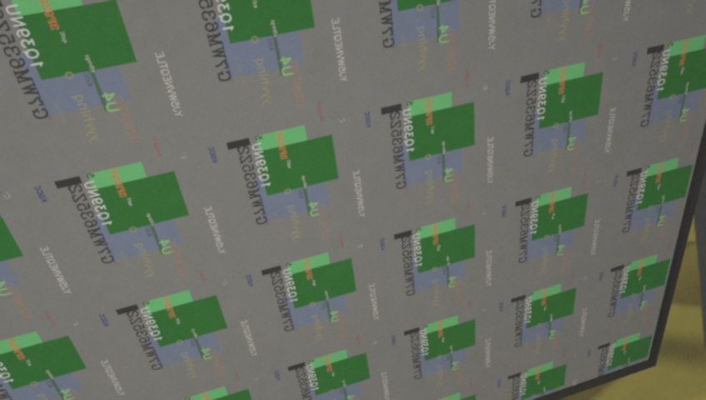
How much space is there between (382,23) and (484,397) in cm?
25.2

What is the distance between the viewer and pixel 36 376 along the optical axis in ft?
0.795

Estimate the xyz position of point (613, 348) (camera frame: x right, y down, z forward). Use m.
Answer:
(0.177, 0.101, 0.358)

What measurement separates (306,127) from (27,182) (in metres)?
0.109

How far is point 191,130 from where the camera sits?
20.8 cm

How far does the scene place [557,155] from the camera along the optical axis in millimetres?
265

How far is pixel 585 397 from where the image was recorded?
482mm

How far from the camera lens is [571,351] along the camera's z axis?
34.6 centimetres

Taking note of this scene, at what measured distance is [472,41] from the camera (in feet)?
0.730

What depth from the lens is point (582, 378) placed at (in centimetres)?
36.5

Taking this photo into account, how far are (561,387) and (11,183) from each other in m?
0.346

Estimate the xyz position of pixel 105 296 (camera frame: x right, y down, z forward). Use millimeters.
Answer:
(-109, 43, 232)

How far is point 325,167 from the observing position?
0.232 metres

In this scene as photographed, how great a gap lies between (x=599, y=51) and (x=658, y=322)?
21.4 cm

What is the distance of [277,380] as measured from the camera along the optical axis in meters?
0.286

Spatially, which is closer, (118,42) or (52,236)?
(118,42)

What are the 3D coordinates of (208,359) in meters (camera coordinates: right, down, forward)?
(-0.073, 0.080, 0.265)

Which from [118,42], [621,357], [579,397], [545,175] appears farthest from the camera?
[579,397]

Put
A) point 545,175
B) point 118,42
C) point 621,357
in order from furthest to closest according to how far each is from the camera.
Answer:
point 621,357, point 545,175, point 118,42

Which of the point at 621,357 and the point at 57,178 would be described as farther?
the point at 621,357

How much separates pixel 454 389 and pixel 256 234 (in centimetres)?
17.6

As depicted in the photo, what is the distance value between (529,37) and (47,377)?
26.8 centimetres
